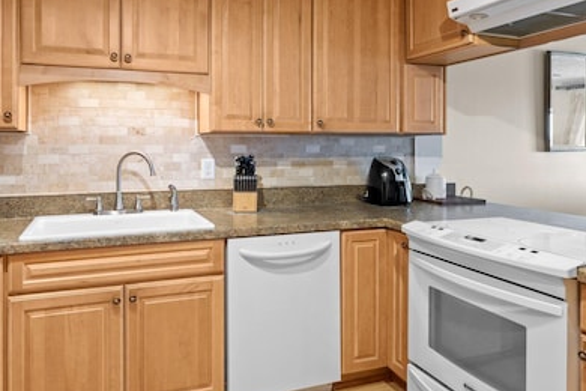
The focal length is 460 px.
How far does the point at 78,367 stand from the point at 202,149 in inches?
47.2

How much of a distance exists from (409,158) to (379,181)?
441mm

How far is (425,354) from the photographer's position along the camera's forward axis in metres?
2.11

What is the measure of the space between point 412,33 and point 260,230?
1442 millimetres

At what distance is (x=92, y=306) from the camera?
5.93 ft

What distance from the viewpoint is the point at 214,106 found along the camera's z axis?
2231mm

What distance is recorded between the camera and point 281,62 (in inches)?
92.9

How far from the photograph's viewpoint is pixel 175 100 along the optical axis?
7.90 feet

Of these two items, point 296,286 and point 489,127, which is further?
point 489,127

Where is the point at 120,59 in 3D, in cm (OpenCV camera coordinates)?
(-80, -63, 201)

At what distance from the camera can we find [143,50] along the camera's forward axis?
205 cm

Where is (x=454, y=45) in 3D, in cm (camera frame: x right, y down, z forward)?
(80, -75, 232)

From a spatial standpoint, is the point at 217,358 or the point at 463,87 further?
the point at 463,87

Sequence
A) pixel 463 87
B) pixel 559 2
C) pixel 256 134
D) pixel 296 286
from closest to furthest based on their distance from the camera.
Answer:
pixel 559 2
pixel 296 286
pixel 256 134
pixel 463 87

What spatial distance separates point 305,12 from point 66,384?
204 cm

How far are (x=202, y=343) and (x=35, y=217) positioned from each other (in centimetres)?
100

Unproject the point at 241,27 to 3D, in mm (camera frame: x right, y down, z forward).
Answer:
(-265, -852, 2246)

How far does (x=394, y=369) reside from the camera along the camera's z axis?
7.89 feet

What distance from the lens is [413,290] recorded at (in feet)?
7.10

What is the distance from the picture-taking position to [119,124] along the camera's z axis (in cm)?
230

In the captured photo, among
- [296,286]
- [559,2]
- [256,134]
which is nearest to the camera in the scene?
[559,2]

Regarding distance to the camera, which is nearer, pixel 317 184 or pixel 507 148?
pixel 317 184

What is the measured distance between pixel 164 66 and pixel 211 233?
826mm
